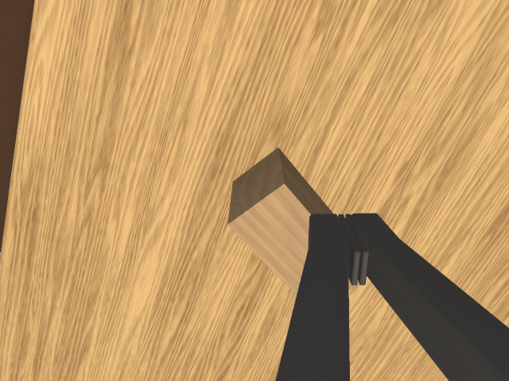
Q: gripper-frame offset to the spot at pixel (203, 35)? (in cm) A rough figure will do. Positive means right and down and forward.
A: (-6, -5, +17)
Q: With 5.3 centimeters more along my pointing direction, would I still be short of the block?
A: yep
Q: To get the tool pointing straight at the spot at pixel (381, 21), which way do I go and by how much? (in cm) A rough figure will do. Positive means right and down.
A: (+6, -6)
Q: How far is the spot at pixel (463, 161) from where the picture was taken? (in cm) A rough figure will do.
A: 31
Q: left or right for the block
A: left
